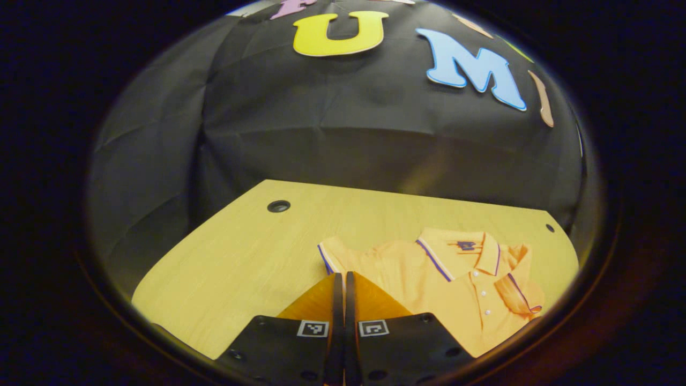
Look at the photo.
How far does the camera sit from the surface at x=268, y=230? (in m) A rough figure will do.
0.30
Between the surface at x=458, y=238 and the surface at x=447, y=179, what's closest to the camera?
surface at x=458, y=238
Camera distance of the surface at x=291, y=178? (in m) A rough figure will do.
0.53
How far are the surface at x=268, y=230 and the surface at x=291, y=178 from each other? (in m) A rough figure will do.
0.27
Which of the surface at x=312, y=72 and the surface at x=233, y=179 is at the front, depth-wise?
surface at x=312, y=72
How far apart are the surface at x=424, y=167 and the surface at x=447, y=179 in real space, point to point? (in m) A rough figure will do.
0.08
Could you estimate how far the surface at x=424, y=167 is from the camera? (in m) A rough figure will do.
0.43
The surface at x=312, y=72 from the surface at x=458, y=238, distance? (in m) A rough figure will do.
0.60
